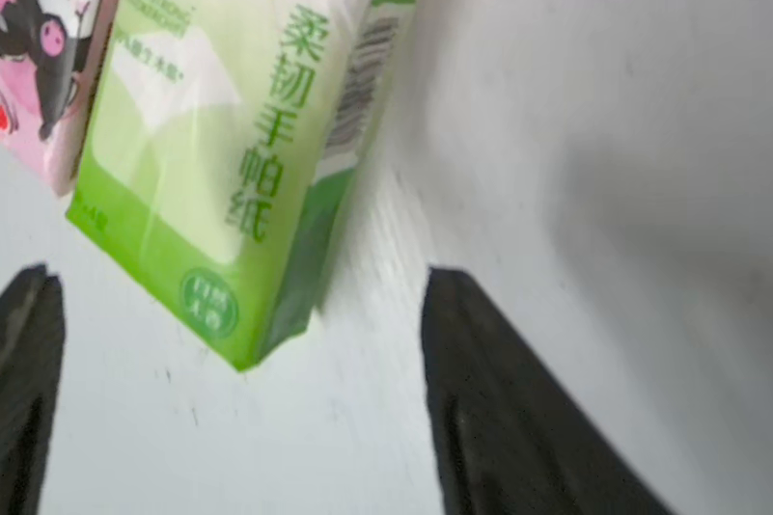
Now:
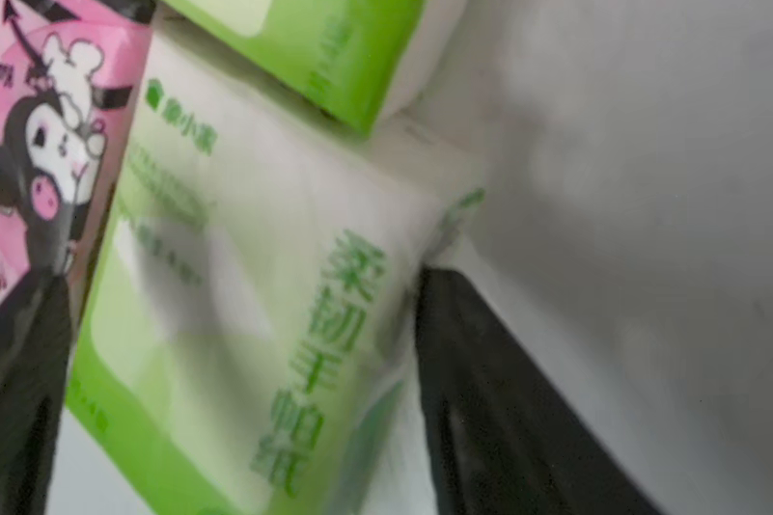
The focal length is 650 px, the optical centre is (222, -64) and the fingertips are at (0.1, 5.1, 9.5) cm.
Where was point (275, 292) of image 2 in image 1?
[243, 69]
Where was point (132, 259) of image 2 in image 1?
[127, 72]
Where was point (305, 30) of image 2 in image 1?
out of view
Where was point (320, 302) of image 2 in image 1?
[278, 67]
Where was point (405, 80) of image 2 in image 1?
out of view
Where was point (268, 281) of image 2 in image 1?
[237, 61]
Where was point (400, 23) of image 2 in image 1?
out of view
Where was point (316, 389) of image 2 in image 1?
[276, 142]
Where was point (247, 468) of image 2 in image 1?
[222, 222]
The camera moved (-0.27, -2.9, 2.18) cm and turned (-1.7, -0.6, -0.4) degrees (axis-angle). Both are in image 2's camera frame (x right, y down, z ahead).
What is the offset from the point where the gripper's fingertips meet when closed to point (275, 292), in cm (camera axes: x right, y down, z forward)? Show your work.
In image 1: (243, 69)
Lens distortion: small
With the camera's turn undone = (243, 69) rotated by (1.7, 0.6, 0.4) degrees = (249, 49)
Disparity in y = 49 - 292 = -243 px
Pixels from centre = 49 - (-64) = 113 px
Depth = (focal length × move down - pixels from centre × move ahead) / disparity = (650 × (-2.9) - 113 × 2.18) / (-243) = (-1885 - 246.34) / (-243) = -2131.34 / (-243) = 8.8 cm
Right of the camera ≈ 0.7 cm
Down from the camera ≈ 4.5 cm
From the fingertips = (right, down, depth) - fingertips = (0.7, 4.5, 8.8) - (0.1, 5.1, 9.5) = (0.6, -0.6, -0.7) cm
Would the fingertips close on that exact spot? yes
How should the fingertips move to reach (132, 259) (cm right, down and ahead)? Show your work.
In image 1: (127, 72)
Lens distortion: small
With the camera's turn undone = (127, 72) rotated by (1.7, 0.6, 0.4) degrees = (134, 51)
Disparity in y = 51 - 259 = -208 px
Pixels from centre = 51 - (-64) = 115 px
Depth = (focal length × move down - pixels from centre × move ahead) / disparity = (650 × (-2.9) - 115 × 2.18) / (-208) = (-1885 - 250.7) / (-208) = -2135.7 / (-208) = 10.3 cm
Right of the camera ≈ -1.4 cm
Down from the camera ≈ 4.7 cm
From the fingertips = (right, down, depth) - fingertips = (-1.4, 4.7, 10.3) - (0.1, 5.1, 9.5) = (-1.5, -0.4, 0.8) cm
Would the fingertips close on that exact spot? maybe
